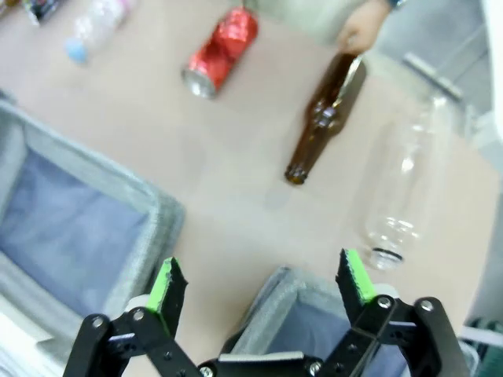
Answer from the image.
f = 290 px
How far should the jaws open to grab the brown bottle at [332, 101]?
Around 0.050 meters.

